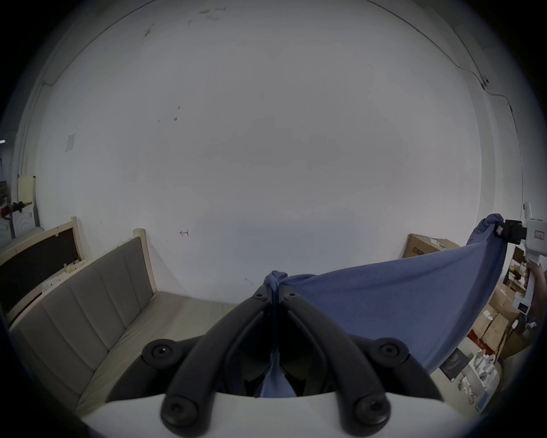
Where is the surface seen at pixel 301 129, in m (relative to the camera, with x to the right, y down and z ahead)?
(0.118, -0.384, 0.620)

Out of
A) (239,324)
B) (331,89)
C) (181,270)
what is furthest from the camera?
(181,270)

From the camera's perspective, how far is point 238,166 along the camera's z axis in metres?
0.650

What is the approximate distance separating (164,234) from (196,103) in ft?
2.150

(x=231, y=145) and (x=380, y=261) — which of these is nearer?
(x=231, y=145)

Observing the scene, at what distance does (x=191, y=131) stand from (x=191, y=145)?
6.8cm

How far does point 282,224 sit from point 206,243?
0.371 metres

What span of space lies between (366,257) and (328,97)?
2.726ft

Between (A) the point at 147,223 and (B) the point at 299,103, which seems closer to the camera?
(B) the point at 299,103

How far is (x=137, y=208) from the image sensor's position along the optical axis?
0.664 metres

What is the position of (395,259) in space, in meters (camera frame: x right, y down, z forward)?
(0.751, 0.244, 0.798)

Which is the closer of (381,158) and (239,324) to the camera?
(239,324)

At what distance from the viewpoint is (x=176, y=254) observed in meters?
0.733

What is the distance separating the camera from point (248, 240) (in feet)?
2.395

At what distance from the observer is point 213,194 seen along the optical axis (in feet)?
2.212

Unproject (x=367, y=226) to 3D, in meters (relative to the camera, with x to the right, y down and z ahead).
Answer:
(0.479, 0.036, 0.739)

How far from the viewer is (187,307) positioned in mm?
699

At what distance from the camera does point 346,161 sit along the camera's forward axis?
0.658 meters

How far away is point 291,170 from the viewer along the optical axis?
26.11 inches

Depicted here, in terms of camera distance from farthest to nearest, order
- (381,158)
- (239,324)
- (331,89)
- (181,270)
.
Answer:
(181,270) → (381,158) → (331,89) → (239,324)

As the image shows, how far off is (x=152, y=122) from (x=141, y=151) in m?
0.159

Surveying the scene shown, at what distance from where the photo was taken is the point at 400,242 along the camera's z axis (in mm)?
773

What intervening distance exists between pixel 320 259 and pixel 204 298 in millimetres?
667
